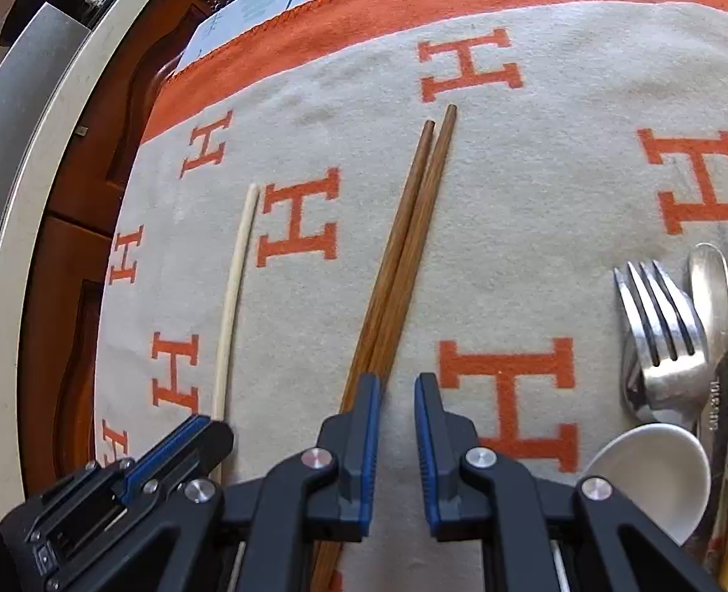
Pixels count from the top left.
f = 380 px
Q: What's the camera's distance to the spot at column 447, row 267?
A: 134 millimetres
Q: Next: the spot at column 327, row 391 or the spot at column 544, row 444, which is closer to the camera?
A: the spot at column 544, row 444
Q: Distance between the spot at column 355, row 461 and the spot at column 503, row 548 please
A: 38 millimetres
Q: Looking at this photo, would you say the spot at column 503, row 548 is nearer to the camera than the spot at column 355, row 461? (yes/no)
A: yes
